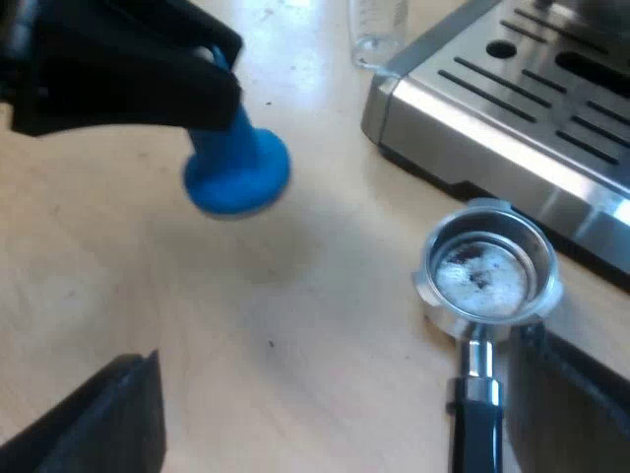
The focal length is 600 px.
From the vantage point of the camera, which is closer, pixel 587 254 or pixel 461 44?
pixel 587 254

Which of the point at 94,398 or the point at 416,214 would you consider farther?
the point at 416,214

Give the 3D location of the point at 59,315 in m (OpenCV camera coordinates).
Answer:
(-0.151, 0.039, 0.346)

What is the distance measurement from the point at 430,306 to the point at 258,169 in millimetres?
99

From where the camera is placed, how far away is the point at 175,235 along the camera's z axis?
1.225 ft

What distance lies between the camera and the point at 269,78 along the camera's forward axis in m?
0.453

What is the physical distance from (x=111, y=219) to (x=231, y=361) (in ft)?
0.432

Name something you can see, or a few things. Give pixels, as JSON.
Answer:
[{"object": "measuring glass", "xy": [379, 30]}]

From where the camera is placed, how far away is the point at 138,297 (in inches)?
13.75

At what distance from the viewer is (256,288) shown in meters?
0.347

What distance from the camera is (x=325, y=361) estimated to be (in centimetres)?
31.9

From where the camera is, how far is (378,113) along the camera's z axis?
37.1 centimetres

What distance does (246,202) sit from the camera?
26.7 cm

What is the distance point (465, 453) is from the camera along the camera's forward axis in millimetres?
256

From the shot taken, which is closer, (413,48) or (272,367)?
(272,367)

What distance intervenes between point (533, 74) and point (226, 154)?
0.651 ft

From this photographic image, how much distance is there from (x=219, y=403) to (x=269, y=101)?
0.226m

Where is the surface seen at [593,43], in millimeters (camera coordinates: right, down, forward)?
(163, -123, 367)
